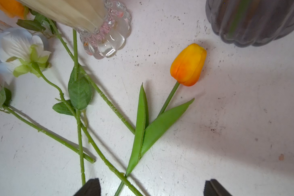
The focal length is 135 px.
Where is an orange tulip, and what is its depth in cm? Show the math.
Pixel: (188, 65)
Opposite edges: (177, 56), (201, 71)
Size in pixels = √((201 - 177)² + (71 - 56)²) = 28 px
True size ≈ 3.2 cm
Distance = focal length · true size / size in pixels = 135 · 3.2 / 28 = 15.4 cm
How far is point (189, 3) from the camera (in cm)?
19.1
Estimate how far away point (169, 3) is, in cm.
20.1
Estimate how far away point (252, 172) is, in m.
0.15
